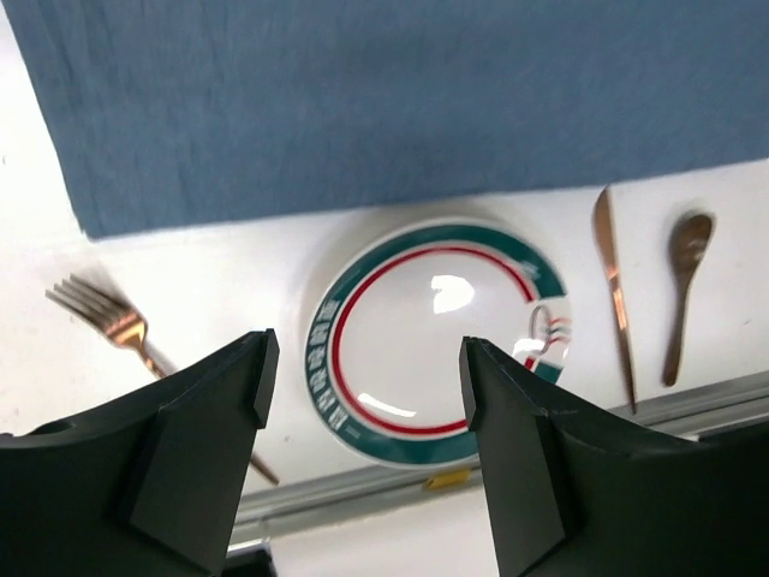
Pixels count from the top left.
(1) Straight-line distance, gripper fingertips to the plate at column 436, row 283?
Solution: Close to 19.1 centimeters.
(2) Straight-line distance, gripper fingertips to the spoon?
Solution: Close to 31.8 centimeters.
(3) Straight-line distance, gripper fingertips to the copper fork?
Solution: Close to 22.2 centimeters.
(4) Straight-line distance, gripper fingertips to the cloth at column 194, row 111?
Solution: Close to 19.2 centimeters.
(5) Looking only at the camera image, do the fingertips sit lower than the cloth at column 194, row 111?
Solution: Yes.
